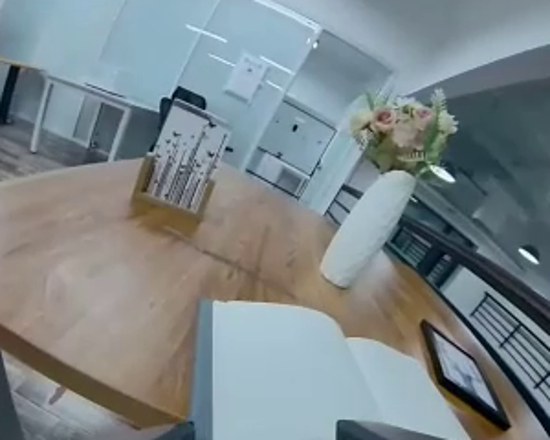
- please estimate depth for the spot at pixel <195, 145>
Roughly is fine. Tell me briefly.
- Estimated at 39 centimeters.
- i need the depth for the spot at pixel <459, 382>
Roughly is fine. Tell me briefly.
- I'd estimate 31 centimeters.
- Estimate depth: the spot at pixel <488, 204>. Roughly is fine. Tell me briefly.
- It's roughly 473 centimeters from the lens.
- how far away is the spot at pixel <134, 63> from the camera in this shot
Roughly is fine. Tell me briefly.
- Depth: 302 centimeters.
- i need the depth for the spot at pixel <230, 325>
Roughly is fine. Tell me briefly.
- 20 centimeters, roughly.
